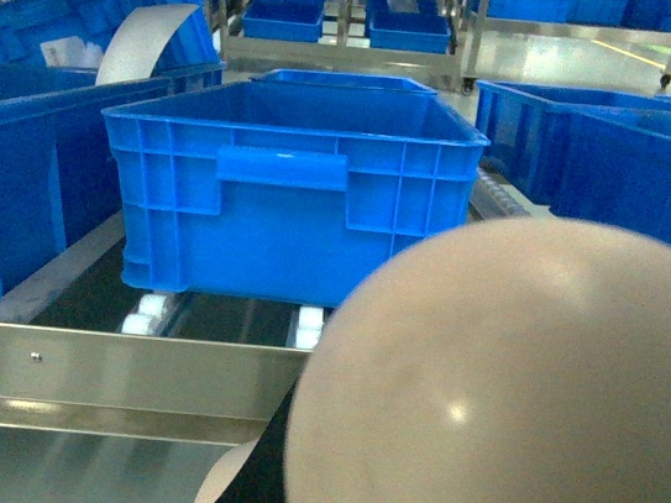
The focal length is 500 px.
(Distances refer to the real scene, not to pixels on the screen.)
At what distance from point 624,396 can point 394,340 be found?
3.1 cm

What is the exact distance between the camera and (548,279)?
2.86 inches

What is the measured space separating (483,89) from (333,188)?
89.6 centimetres

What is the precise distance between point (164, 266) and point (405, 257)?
39.6 centimetres

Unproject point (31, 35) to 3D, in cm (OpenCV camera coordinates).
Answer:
(-49.4, -35.2, 79.3)

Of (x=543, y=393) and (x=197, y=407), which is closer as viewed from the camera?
(x=543, y=393)

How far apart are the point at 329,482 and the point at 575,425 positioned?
0.036 m

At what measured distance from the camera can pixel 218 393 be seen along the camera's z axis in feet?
1.263

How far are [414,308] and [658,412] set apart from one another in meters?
0.034

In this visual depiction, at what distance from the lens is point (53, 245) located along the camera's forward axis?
476 mm

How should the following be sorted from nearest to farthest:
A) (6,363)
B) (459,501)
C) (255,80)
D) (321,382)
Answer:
1. (459,501)
2. (321,382)
3. (6,363)
4. (255,80)

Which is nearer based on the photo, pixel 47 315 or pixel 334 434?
pixel 334 434

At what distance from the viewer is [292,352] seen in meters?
0.365

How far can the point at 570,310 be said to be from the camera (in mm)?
69

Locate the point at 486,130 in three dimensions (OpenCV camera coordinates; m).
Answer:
(0.341, -0.276, 1.128)

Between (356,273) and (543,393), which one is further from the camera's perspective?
(356,273)

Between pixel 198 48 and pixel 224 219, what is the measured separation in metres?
0.715

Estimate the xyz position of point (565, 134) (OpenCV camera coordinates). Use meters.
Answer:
(0.361, -0.186, 0.783)

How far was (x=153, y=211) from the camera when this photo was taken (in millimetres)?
429

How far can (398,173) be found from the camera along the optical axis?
0.390 meters

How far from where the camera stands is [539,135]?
2.708ft

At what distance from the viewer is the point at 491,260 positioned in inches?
3.06

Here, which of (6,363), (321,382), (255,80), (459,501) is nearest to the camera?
(459,501)
